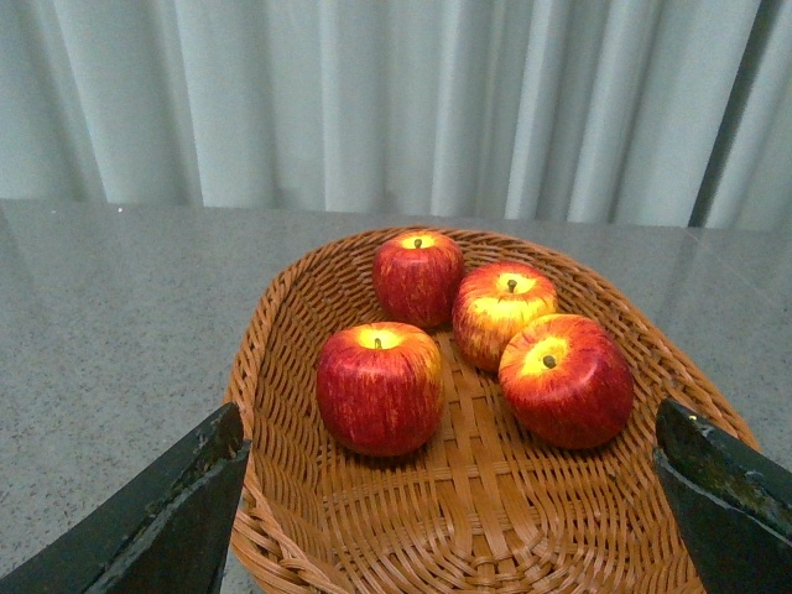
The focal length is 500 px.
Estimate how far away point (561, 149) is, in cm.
64.1
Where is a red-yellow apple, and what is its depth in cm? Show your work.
Position in the image: (501, 296)
Edge pixels: (458, 346), (534, 269)
Size in pixels = √((534 − 458)² + (346 − 269)²) = 108 px
Real size ≈ 7.3 cm
Distance = focal length × real size / size in pixels = 500 × 7.3 / 108 = 33.8 cm
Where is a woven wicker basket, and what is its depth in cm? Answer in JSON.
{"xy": [493, 510], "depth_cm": 24.6}
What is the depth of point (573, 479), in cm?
26.1
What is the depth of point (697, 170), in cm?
61.5
